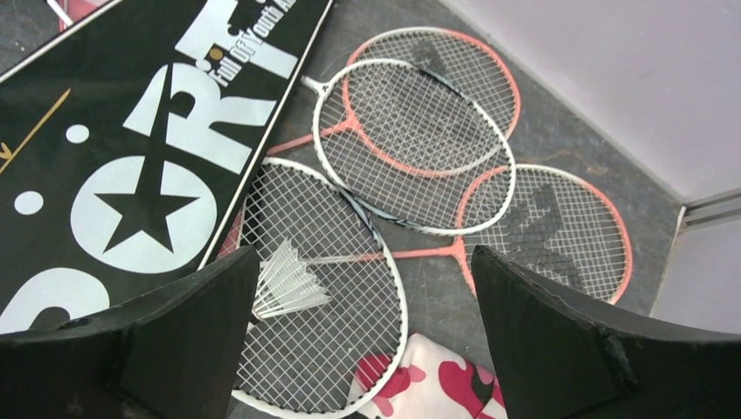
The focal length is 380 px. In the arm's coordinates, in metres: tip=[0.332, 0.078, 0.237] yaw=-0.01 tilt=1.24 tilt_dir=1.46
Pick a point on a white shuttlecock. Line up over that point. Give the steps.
White shuttlecock: at (289, 290)
Spot straight below the gripper: (312, 296)
Offset right in the image ≈ -0.017 m
Offset up in the image ≈ 0.004 m
Image right, in the arm's axes = (cos(yaw), sin(yaw)) = (cos(-0.01), sin(-0.01)) = (1.000, -0.010)
Image up, in the arm's axes = (-sin(yaw), cos(yaw)) = (0.010, 1.000)
Move = offset right × image right + offset up × image up = -0.017 × (1.000, -0.010) + 0.004 × (0.010, 1.000) = (-0.017, 0.004) m
Goal = tip + move = (0.332, 0.078) + (-0.017, 0.004) = (0.315, 0.082) m
Length of the move = √((-0.017)² + 0.004²) = 0.017 m
Already lined up (within 0.02 m)? 0.017 < 0.02, so yes
